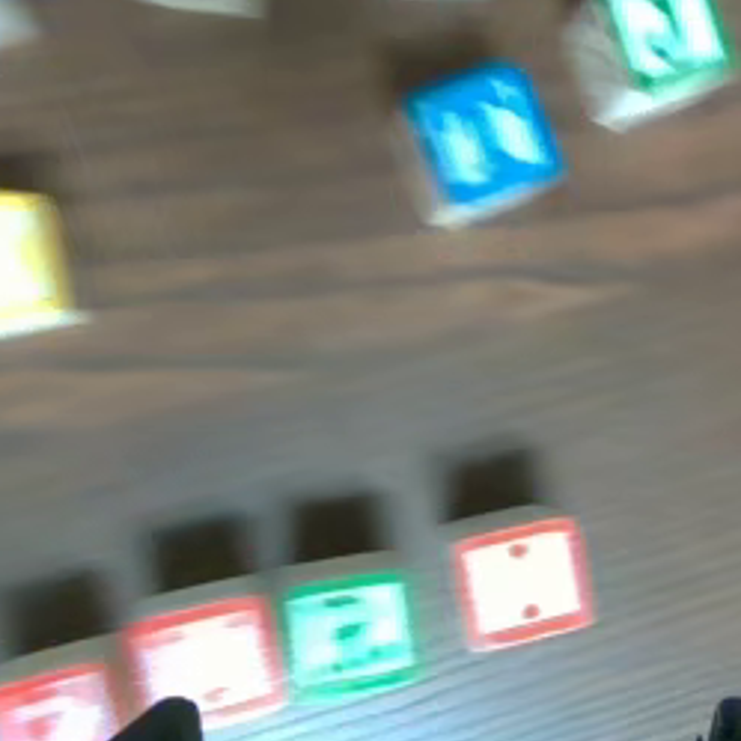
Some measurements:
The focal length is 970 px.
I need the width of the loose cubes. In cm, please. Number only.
3.6
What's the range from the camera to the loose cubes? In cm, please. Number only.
24.6
